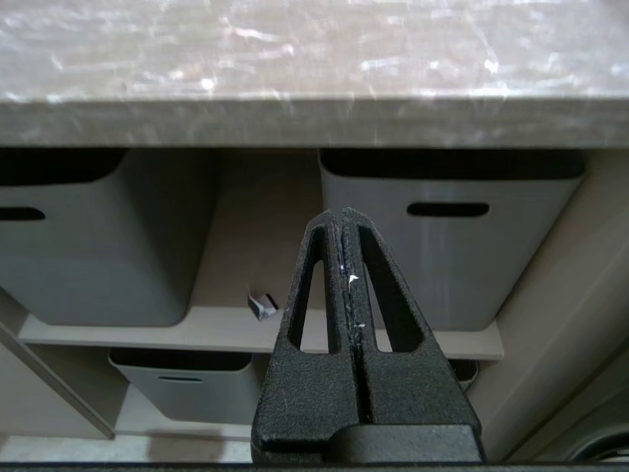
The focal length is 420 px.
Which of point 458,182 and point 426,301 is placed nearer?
point 458,182

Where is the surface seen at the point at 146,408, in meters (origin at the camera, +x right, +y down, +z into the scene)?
(-0.383, 0.391, 0.950)

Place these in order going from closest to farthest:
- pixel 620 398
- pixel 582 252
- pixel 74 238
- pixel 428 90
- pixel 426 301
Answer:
pixel 428 90, pixel 620 398, pixel 582 252, pixel 74 238, pixel 426 301

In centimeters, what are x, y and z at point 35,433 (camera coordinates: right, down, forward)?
(-62.3, 44.1, 92.1)

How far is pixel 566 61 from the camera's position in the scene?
284 millimetres

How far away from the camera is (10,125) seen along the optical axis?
28.5cm

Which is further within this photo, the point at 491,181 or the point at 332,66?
the point at 491,181

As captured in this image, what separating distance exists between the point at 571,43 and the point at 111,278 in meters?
0.53

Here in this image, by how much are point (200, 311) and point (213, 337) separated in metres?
0.05

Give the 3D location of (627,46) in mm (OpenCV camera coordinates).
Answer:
(217, -132, 299)

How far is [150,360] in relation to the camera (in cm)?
71.3

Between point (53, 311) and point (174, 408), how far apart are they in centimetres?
37.4

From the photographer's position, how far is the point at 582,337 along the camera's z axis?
457mm

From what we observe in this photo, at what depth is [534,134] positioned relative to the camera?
0.28 metres

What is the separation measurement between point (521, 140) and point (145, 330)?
562 millimetres

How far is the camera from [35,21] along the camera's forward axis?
0.36 metres

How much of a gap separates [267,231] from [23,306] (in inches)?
15.84

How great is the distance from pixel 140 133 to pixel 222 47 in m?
0.09

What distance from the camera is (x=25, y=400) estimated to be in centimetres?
76.8

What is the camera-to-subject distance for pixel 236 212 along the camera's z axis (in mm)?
803

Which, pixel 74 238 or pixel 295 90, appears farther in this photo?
pixel 74 238

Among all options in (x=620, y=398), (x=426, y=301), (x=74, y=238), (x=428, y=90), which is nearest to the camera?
(x=428, y=90)

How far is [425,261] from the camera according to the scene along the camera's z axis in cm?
49.0
